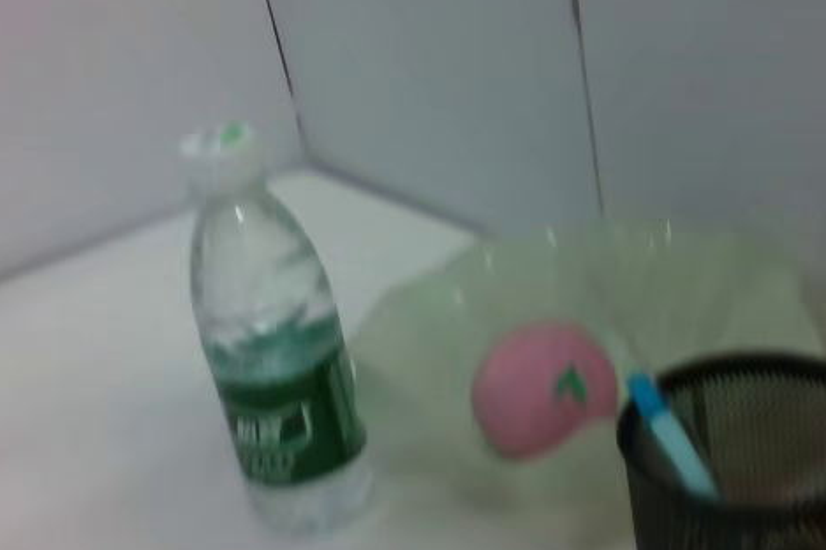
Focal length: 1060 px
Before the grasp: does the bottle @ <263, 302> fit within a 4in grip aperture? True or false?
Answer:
true
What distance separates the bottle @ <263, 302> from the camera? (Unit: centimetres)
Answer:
43.6
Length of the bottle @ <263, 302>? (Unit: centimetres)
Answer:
18.4
